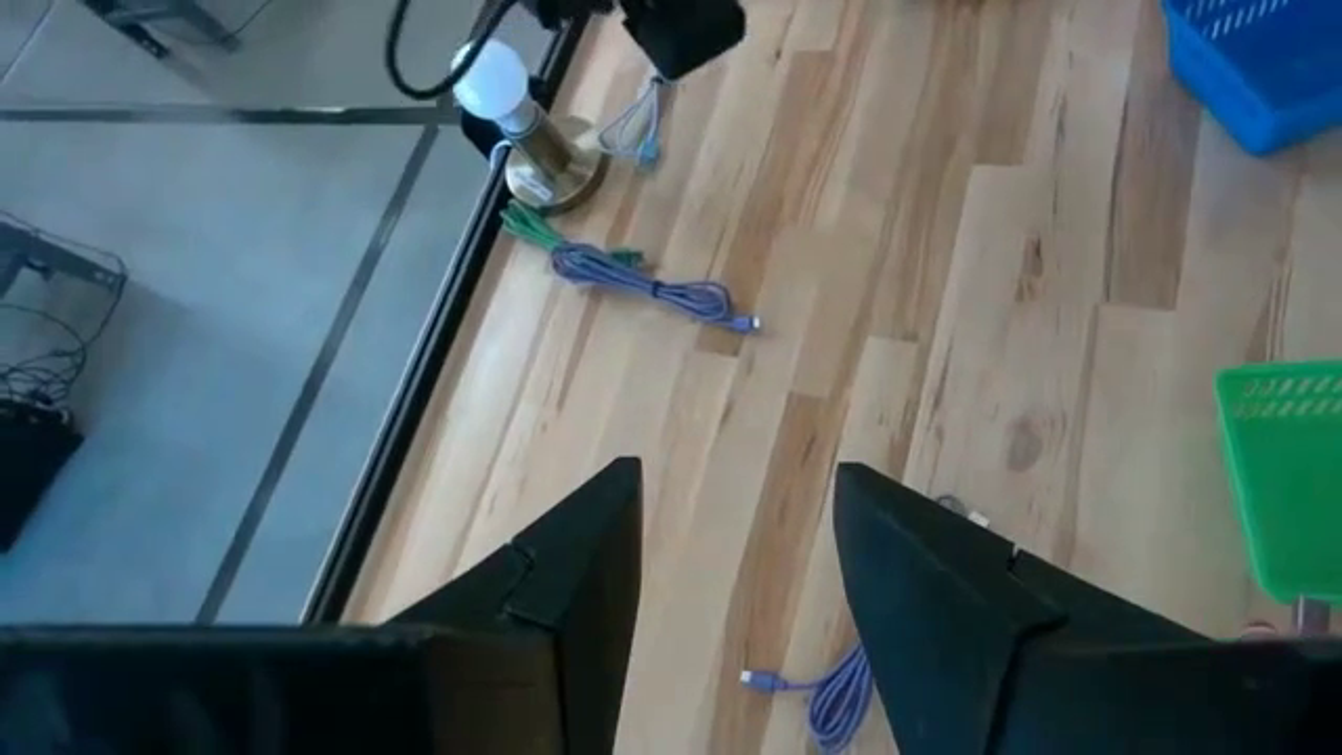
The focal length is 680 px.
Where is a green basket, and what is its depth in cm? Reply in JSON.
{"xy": [1280, 399], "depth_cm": 34.7}
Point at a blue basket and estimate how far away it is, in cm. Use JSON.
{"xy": [1254, 49], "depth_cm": 43.4}
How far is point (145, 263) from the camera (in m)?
2.59
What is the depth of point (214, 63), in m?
2.94
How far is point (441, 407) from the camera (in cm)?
60.0
